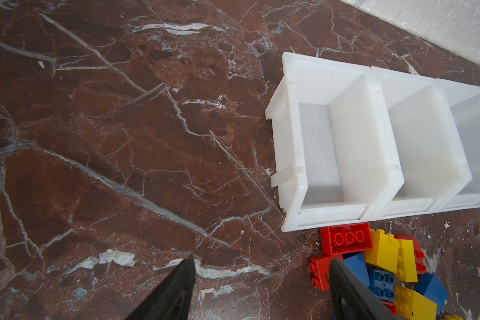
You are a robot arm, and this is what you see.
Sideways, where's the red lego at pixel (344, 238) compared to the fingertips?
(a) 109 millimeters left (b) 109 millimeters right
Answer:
b
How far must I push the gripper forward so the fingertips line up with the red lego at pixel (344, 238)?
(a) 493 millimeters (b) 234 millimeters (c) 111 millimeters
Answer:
c
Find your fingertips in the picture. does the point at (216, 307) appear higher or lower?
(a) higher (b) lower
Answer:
b
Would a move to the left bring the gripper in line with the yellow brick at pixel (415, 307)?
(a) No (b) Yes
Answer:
a
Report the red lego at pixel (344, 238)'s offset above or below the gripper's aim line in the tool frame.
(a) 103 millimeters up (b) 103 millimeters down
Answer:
b
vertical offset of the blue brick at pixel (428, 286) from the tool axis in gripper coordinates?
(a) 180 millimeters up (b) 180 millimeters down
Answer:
b
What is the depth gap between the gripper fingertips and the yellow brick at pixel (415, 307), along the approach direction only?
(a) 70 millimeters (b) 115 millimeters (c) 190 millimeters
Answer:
a
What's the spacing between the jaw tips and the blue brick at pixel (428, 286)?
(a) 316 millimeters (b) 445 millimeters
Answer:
a
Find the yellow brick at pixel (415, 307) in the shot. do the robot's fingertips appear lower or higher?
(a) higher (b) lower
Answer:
a
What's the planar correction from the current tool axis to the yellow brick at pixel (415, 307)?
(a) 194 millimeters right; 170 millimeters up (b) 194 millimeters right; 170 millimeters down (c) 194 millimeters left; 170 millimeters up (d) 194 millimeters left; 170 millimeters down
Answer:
b
